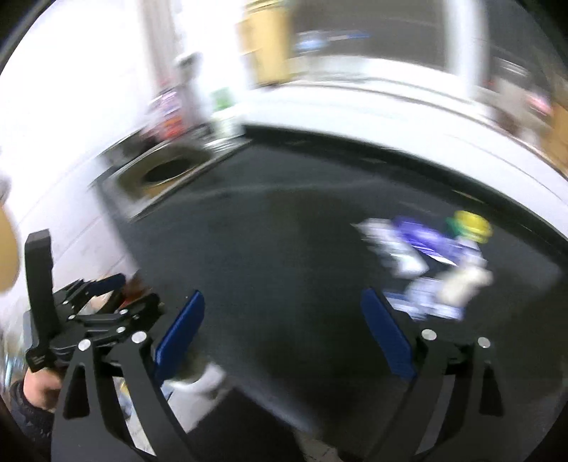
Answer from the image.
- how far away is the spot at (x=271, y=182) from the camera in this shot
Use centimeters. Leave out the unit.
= 44.3
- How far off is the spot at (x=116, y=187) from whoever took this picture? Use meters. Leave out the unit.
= 0.575
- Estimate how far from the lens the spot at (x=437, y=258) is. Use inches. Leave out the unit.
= 10.3
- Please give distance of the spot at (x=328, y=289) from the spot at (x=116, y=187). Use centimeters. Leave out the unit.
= 74.6
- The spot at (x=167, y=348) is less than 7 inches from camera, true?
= yep
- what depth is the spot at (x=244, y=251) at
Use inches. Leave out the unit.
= 12.5
